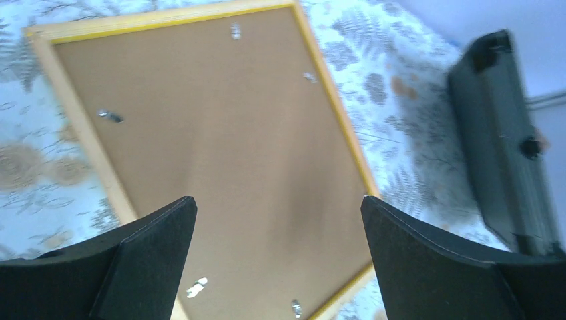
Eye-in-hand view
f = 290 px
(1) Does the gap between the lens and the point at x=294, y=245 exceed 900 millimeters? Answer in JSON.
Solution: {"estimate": false}
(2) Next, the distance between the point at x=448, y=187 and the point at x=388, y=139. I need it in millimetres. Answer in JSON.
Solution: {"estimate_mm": 183}
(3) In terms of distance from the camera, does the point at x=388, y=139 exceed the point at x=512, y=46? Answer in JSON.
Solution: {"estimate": true}
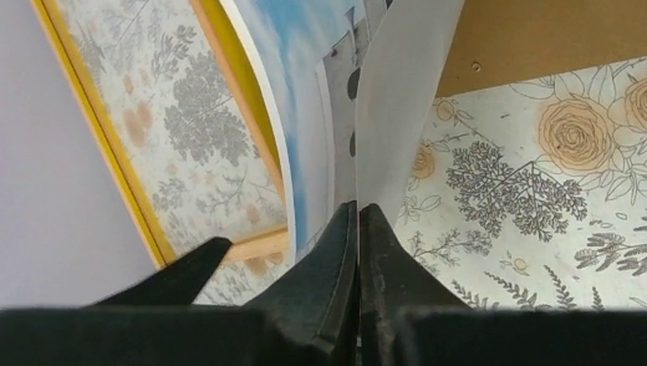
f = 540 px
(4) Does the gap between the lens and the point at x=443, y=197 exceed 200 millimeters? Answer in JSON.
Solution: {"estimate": true}
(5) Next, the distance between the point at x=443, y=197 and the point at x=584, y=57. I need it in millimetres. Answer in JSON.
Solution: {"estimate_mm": 129}
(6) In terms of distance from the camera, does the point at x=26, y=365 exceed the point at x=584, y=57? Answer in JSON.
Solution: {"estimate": false}
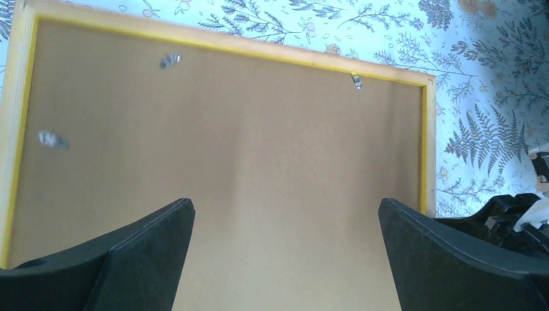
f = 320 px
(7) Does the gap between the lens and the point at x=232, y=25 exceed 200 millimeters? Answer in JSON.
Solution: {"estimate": true}
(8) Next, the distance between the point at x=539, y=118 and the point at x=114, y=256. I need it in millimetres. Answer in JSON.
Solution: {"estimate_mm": 590}
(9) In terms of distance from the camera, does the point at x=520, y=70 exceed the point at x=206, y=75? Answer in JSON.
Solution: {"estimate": true}
